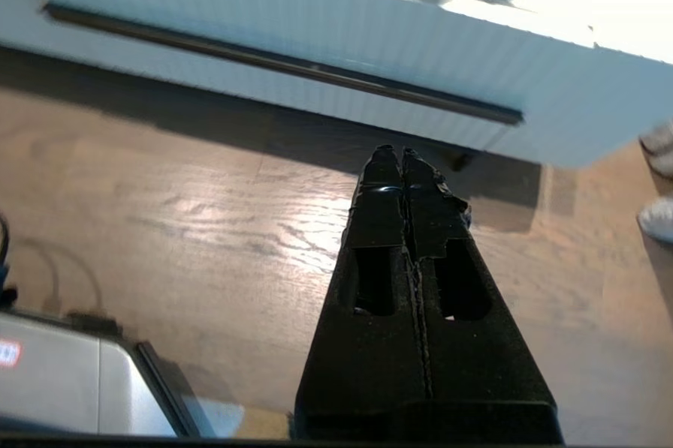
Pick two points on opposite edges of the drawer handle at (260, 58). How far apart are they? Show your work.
Real size ≈ 58.9 cm
Endpoints: (41, 8), (522, 119)
Size in the image = √((522 − 41)² + (119 − 8)²) = 494 px
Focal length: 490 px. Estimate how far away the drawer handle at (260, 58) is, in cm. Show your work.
Distance = focal length × real size / size in the image = 490 × 58.9 / 494 = 58.4 cm
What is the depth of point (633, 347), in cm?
78.8
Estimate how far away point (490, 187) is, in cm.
84.6
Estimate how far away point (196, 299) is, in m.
0.76
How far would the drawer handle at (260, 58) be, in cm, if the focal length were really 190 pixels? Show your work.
Distance = focal length × real size / size in the image = 190 × 58.9 / 494 = 22.7 cm
